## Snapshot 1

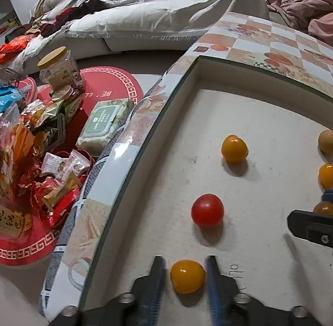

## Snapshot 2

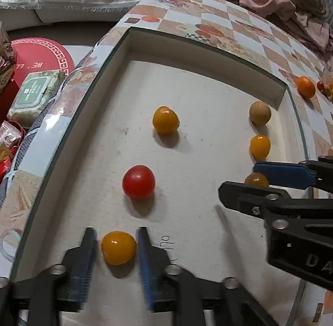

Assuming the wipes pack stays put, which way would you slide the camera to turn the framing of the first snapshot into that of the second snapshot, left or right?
right

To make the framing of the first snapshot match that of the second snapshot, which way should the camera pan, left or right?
right

